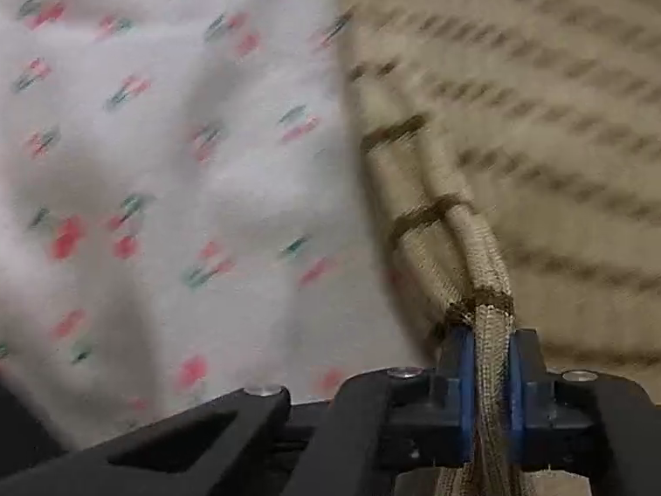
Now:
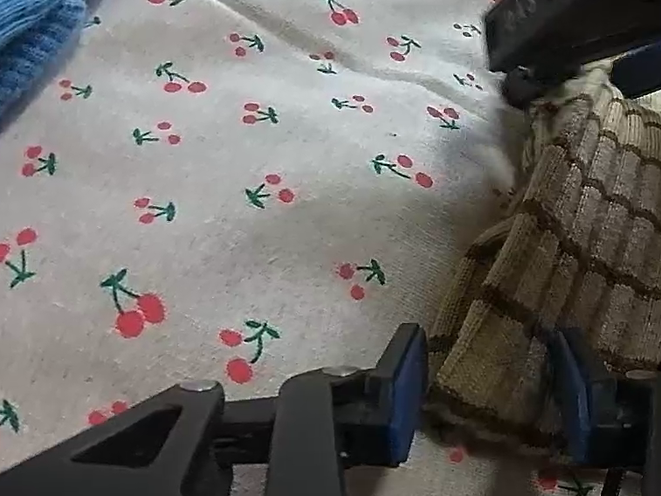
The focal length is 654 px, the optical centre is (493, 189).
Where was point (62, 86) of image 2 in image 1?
out of view
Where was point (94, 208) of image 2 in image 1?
out of view
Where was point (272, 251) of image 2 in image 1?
out of view
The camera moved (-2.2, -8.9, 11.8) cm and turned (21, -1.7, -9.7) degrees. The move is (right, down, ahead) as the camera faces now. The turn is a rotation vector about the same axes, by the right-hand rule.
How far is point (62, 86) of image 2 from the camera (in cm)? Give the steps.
In image 1: out of view, so can't triangulate
Depth ~ 16.9 cm
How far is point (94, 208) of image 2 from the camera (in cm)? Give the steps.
In image 1: out of view, so can't triangulate
Depth ~ 14.8 cm
